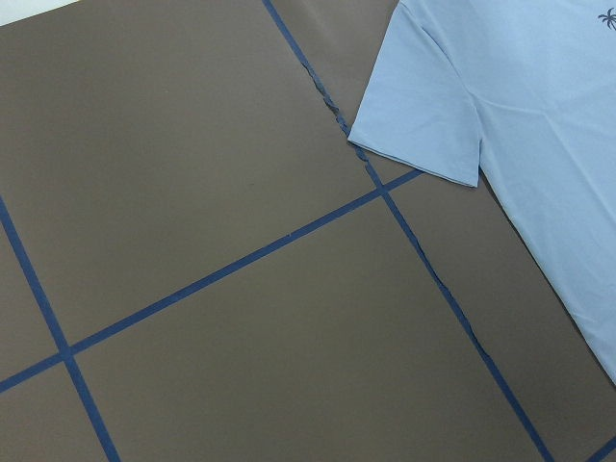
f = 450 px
<question>Give an estimate of the distance between pixel (198,326) and pixel (431,312). Use m. Leave out the unit.</question>
<answer>0.269</answer>
<question>Tell me which of pixel (70,154) and pixel (13,374) sits nearer to the lens.</question>
<answer>pixel (13,374)</answer>
<question>Pixel (38,398): more than 0.26 m from the lens or not? Reply YES or NO.</question>
<answer>YES</answer>
<question>Taking depth into account, what's the distance between pixel (316,90) and pixel (38,398)? Use m. Leave out the unit.</question>
<answer>0.473</answer>
<question>Pixel (198,326) and pixel (519,38): which is further from the camera?</question>
<answer>pixel (519,38)</answer>
<question>How far away does pixel (431,312) sit from the point where this was shot? Use m. Leave out the unit.</question>
<answer>0.532</answer>
<question>Estimate the distance that separates pixel (13,374) and pixel (519,38). Use m. Leave out the unit.</question>
<answer>0.779</answer>
<question>Tell me the distance from the camera to pixel (316,90). Use m. Leave out the unit.</question>
<answer>0.588</answer>
